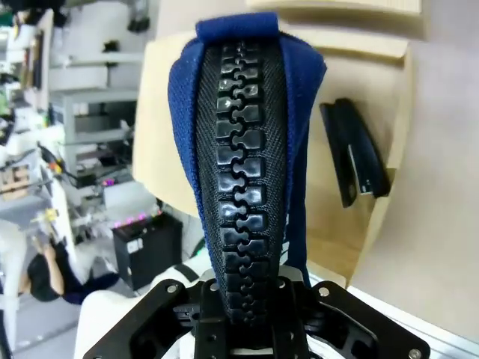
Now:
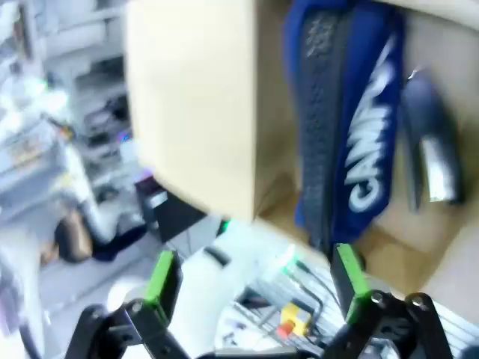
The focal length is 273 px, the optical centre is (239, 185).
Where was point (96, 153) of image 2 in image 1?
[80, 194]
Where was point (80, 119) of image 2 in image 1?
[70, 158]
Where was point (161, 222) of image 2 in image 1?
[133, 270]
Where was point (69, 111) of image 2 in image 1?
[62, 148]
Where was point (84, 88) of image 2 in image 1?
[79, 127]
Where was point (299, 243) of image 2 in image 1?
hidden
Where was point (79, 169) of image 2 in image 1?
[63, 205]
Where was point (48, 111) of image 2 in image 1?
[43, 142]
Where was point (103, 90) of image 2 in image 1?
[97, 133]
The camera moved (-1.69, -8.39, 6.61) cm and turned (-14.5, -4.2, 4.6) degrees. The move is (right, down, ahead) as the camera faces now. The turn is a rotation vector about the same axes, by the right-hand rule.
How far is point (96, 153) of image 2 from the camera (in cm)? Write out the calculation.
Same point in image 1: (80, 194)
Lens distortion: too large to triangulate
Depth by eye ≈ 183.0 cm
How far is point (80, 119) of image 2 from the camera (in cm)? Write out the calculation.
Same point in image 1: (70, 158)
Lens distortion: too large to triangulate
Depth by eye ≈ 143.4 cm
